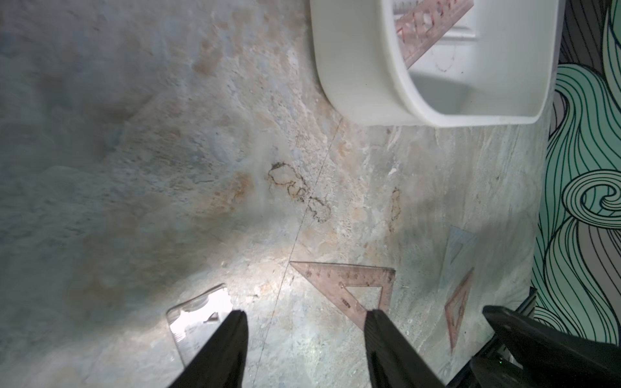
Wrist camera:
- measured distance pixel (x=445, y=190) to pixel (x=416, y=274) (inches): 3.8
- dist pixel (x=121, y=156) to pixel (x=430, y=341) (inches): 13.5
- nearer the camera, pixel (x=322, y=188) or pixel (x=416, y=274): pixel (x=322, y=188)
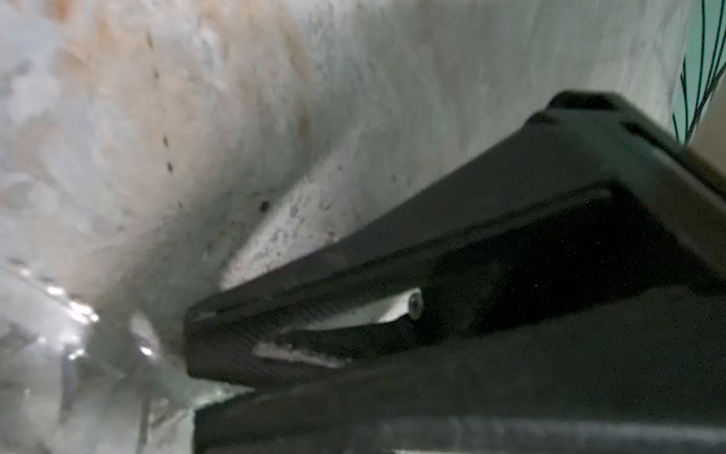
- measured distance pixel (x=457, y=5) to pixel (x=94, y=161) (inches): 4.9
- dist pixel (x=215, y=289) to pixel (x=25, y=74) (inches): 1.9
- nearer the camera, pixel (x=457, y=5) or pixel (x=176, y=126): pixel (x=176, y=126)
